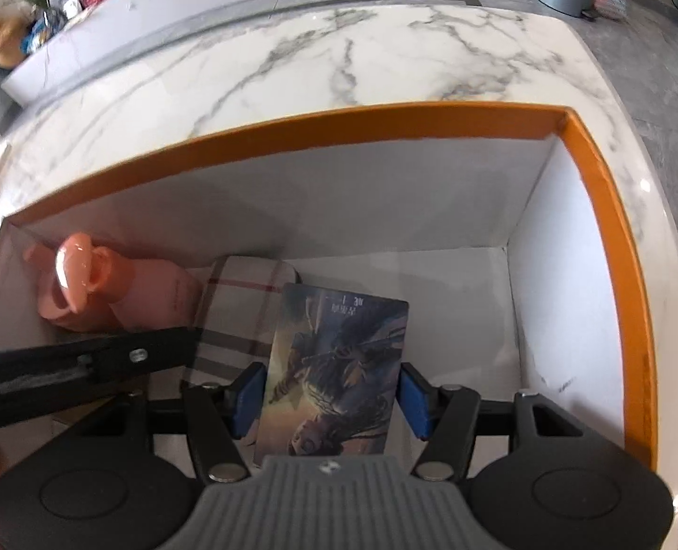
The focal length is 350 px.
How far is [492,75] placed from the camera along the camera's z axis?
0.251 m

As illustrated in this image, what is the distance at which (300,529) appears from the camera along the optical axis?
0.042m

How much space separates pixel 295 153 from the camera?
12.4cm

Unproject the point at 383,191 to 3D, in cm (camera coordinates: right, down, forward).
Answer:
(1.9, -3.6, 14.7)

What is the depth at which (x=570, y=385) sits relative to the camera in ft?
0.356

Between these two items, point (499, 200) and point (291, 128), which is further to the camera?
point (499, 200)

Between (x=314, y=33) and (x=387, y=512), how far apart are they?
1.310 ft

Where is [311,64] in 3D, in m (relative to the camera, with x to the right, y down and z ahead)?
(-0.025, -0.199, 0.290)

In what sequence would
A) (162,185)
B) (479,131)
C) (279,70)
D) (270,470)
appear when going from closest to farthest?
(270,470) < (479,131) < (162,185) < (279,70)

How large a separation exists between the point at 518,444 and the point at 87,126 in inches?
20.62

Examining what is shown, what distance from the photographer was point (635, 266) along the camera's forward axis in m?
0.071

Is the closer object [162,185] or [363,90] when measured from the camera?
[162,185]

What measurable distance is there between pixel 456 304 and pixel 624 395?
0.118 m

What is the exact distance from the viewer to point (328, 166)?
132 millimetres

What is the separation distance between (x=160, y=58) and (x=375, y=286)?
43.4 centimetres

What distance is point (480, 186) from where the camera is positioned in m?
0.140

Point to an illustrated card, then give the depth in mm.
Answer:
[333,374], 128 mm

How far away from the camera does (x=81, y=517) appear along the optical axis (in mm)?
35
